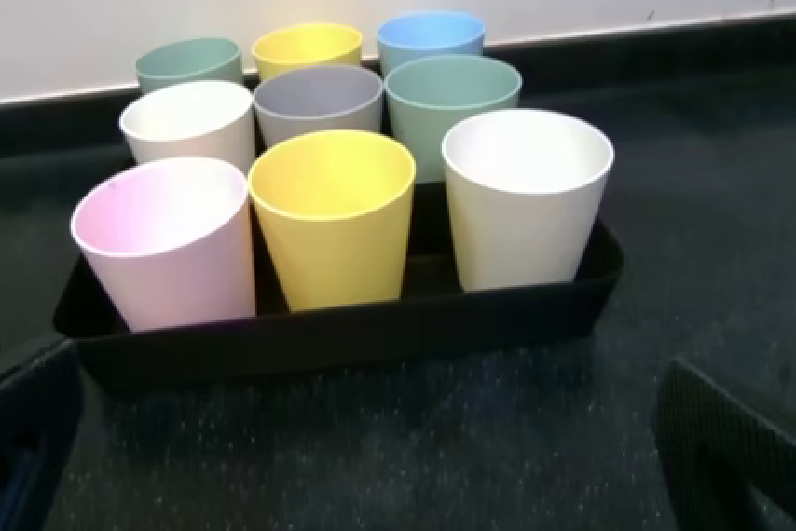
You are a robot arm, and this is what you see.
**Question:** In the image, should the yellow cup near (334, 176) move up or down to reach the green cup near (442, 86)?
**Answer:** Up

**Question:** Does the yellow cup near (334, 176) appear to the left or to the right of the pink cup near (159, 222) in the frame?
**Answer:** Right

**Question:** With the pink cup near (159, 222) as the goal, is the required motion of the green cup near (442, 86) to the left or to the right in the image?
**Answer:** Left

**Question:** In the image, to move the pink cup near (159, 222) to the green cup near (442, 86), is the direction down or up?
**Answer:** Up

**Question:** With respect to the white cup near (528, 157), is the pink cup near (159, 222) on the right or the left as seen in the photo?
**Answer:** Left

